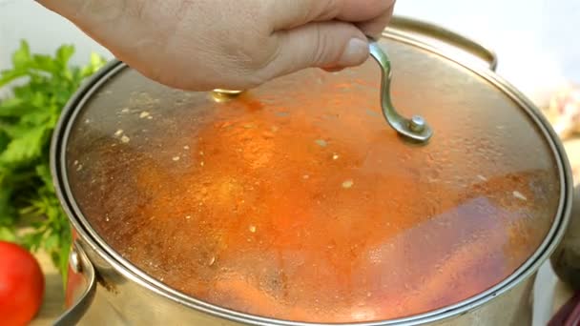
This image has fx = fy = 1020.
<question>Range to the glass pot lid? Answer in mm. Digits only.</question>
<answer>484</answer>
<question>Of the pot side handle at (x=443, y=38) and the metal lid handle at (x=388, y=109), which lies nearer to the camera?</question>
<answer>metal lid handle</answer>
<question>Actual length of the glass pot lid, please. Answer in mm. Digits only.</question>
<answer>236</answer>
